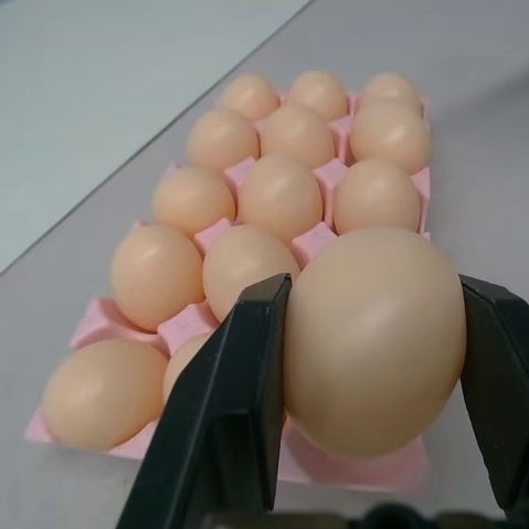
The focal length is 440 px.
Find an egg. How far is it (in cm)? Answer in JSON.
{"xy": [374, 337], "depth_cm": 7.8}
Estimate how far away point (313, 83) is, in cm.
24.7
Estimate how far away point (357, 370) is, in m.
0.078
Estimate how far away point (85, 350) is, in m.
0.144
